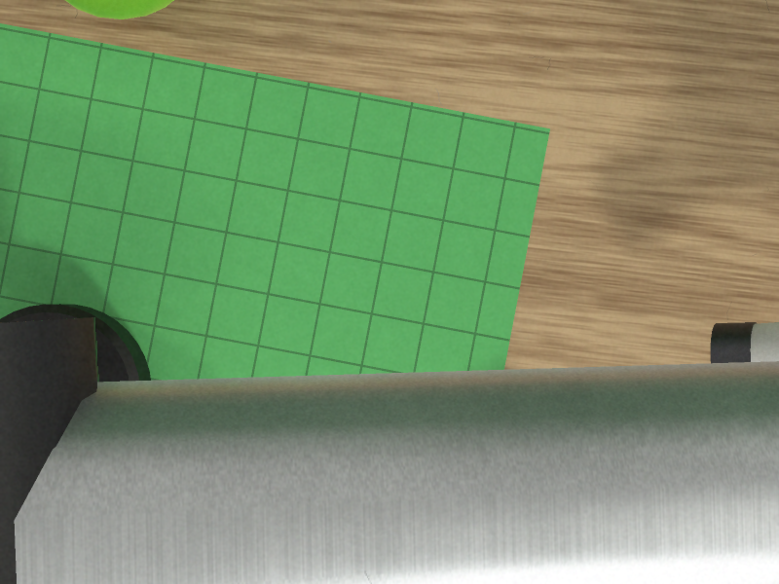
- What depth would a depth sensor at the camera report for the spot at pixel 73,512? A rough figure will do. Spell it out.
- eighteen centimetres
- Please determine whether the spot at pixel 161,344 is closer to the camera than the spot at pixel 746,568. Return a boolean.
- false
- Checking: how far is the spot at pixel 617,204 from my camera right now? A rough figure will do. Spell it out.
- sixty centimetres
